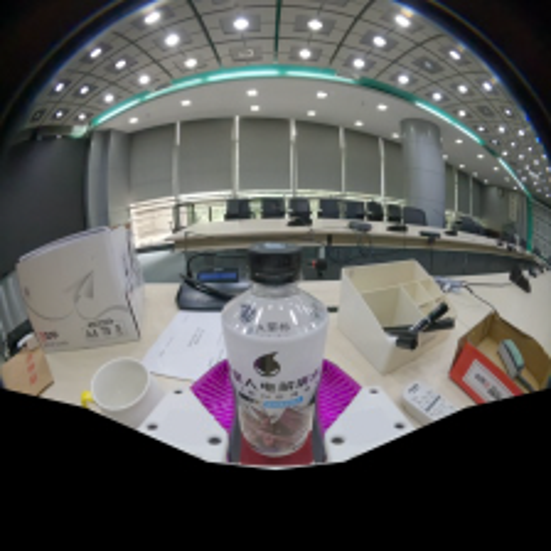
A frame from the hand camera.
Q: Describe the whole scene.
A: A clear bottle with a dark cap stands at the front, with a table behind it holding a white cup, papers, a white organizer and some boxes. Further back there is a long table with dark chairs in front of windows with grey blinds. Many small lights shine from the ceiling.
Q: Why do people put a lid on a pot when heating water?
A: A lid keeps the heat in, so the water boils sooner.
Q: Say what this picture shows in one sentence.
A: A fisheye view of a meeting room, with a clear labelled bottle held up close in front of a table scattered with boxes, a cup and papers.
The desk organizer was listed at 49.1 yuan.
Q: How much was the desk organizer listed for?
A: 49.1 yuan
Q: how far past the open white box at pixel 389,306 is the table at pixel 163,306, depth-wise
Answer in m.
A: 0.13 meters
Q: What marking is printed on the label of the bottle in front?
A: A dark drop-like logo above Chinese characters
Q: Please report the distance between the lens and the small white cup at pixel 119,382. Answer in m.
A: 0.18 meters
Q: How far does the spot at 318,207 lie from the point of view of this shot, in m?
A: 5.07 meters
